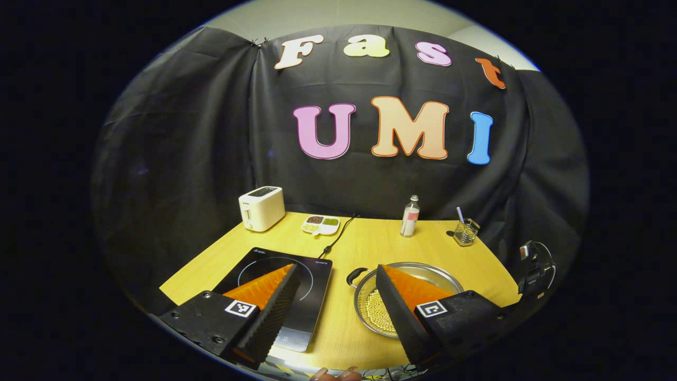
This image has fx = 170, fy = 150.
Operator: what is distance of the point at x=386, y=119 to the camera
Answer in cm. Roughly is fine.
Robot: I'd say 63 cm.
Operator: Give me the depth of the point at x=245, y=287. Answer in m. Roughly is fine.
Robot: It's 0.09 m away.
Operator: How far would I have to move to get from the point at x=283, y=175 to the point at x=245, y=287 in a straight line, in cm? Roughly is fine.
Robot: About 82 cm, straight-line.
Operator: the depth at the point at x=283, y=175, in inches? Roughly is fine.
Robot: 34 in, roughly.
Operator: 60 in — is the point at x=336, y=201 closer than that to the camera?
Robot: Yes.
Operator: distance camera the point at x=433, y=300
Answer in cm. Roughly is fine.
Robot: It's 8 cm away.
